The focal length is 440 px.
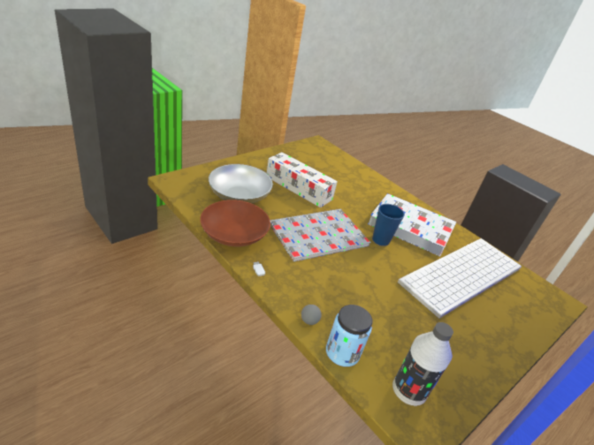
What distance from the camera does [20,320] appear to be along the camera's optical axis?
1893 millimetres

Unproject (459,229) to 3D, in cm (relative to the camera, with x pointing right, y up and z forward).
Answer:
(48.6, -2.0, 133.0)

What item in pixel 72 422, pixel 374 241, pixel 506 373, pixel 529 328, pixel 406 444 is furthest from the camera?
pixel 72 422

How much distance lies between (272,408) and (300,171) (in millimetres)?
1031

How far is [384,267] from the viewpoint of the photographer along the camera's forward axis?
1129 millimetres

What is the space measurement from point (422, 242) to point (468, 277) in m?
0.152

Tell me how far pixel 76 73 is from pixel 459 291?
1.859m

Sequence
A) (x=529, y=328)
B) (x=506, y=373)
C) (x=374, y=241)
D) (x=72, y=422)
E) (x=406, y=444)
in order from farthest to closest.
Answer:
(x=72, y=422) > (x=374, y=241) > (x=529, y=328) > (x=506, y=373) > (x=406, y=444)

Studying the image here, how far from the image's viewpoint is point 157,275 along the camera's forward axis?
224.4 centimetres

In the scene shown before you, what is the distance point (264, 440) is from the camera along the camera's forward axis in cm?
167.1

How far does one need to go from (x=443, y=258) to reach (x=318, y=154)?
59.9 centimetres

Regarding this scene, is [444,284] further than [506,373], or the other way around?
[444,284]

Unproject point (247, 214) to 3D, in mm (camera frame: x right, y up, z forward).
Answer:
(-133, 20, 1180)

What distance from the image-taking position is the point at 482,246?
4.105 ft

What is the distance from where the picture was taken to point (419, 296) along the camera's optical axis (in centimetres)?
104.7

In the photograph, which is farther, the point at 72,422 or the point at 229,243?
the point at 72,422

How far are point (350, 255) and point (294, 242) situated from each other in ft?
0.492

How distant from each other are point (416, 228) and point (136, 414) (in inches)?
50.02

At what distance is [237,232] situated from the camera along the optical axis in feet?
3.726

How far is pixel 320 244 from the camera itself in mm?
1144

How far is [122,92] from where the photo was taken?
1.937 m

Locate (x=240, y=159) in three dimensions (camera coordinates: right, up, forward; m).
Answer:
(-0.187, 0.211, 1.449)
